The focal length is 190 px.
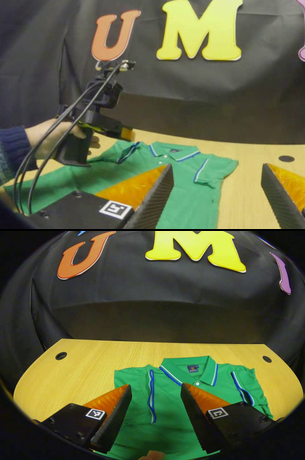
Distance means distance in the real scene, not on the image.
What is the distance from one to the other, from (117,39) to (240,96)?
25.96 inches

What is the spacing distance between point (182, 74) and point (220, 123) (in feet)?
0.834

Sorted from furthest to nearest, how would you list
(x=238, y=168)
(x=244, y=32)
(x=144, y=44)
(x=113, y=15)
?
(x=113, y=15) → (x=144, y=44) → (x=244, y=32) → (x=238, y=168)

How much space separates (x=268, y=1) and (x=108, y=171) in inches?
33.30

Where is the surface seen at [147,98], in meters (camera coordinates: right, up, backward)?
(-0.022, 0.074, -0.758)

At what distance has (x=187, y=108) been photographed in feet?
2.249

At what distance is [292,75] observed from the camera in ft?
1.478

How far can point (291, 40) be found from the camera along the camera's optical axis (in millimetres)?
418

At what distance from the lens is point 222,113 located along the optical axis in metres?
0.628

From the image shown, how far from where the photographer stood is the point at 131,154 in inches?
22.61

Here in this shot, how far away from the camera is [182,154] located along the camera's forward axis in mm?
568

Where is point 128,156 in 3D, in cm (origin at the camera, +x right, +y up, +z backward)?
(-8.5, -14.8, -56.8)

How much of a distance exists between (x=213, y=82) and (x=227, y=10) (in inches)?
12.81

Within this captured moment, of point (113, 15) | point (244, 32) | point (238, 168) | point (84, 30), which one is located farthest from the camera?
point (84, 30)

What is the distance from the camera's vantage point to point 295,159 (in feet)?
1.390

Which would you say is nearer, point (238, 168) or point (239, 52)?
point (238, 168)

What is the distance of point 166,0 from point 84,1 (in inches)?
27.14

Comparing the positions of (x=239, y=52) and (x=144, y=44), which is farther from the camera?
(x=144, y=44)

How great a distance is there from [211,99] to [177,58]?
0.736ft

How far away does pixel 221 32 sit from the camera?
563mm

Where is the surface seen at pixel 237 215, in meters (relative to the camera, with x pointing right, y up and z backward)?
(0.136, -0.235, -0.279)

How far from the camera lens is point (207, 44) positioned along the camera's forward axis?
598mm

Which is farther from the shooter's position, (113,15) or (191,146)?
(113,15)
